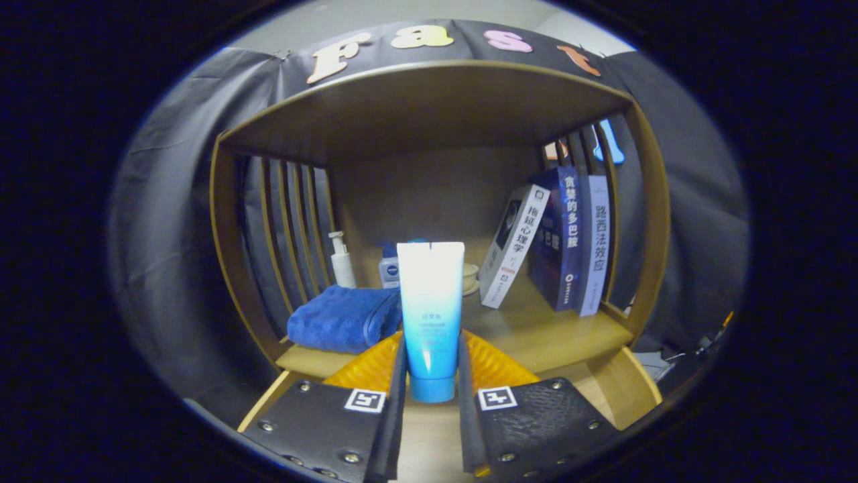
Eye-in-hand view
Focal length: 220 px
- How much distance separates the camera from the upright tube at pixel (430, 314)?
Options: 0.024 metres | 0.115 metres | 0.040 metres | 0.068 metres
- 0.115 metres
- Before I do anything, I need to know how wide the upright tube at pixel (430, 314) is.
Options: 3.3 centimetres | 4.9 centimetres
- 3.3 centimetres
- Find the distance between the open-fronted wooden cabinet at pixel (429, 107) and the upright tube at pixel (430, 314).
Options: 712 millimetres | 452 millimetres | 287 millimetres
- 287 millimetres
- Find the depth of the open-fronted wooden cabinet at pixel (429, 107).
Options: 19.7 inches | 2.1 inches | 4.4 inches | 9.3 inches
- 9.3 inches
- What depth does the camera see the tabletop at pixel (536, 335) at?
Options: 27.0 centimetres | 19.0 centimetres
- 27.0 centimetres
